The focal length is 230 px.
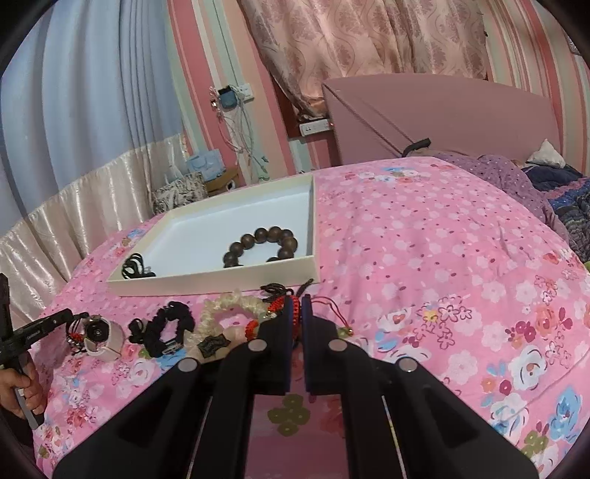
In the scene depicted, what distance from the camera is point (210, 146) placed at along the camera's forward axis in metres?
1.12

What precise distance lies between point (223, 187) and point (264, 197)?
26.47 inches

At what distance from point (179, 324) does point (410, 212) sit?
0.30 meters

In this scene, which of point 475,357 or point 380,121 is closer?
point 475,357

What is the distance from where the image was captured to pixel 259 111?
3.321 feet

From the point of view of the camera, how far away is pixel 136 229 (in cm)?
48.9

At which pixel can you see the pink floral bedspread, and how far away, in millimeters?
(424, 258), 199 millimeters

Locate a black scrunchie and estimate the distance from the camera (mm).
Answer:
(166, 328), 206 mm

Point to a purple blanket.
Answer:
[516, 184]

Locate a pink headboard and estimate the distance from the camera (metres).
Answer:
[442,118], 0.859 metres

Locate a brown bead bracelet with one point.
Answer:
(261, 247)

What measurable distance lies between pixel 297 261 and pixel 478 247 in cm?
19.3

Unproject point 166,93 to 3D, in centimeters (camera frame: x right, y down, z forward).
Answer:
(-68.9, -79.4, 88.0)

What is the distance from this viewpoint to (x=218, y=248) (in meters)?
0.32

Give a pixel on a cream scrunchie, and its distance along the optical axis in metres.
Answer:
(228, 313), 0.209 metres

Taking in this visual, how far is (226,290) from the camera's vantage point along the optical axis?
0.771 feet

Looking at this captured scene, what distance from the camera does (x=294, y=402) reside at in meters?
0.12

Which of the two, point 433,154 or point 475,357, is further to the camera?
point 433,154

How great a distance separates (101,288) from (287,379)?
1.487ft

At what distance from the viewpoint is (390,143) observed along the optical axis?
941 mm

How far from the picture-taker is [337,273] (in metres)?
0.22

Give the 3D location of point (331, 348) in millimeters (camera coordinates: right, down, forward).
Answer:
(13, 37, 72)

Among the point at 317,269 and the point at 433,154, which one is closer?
the point at 317,269
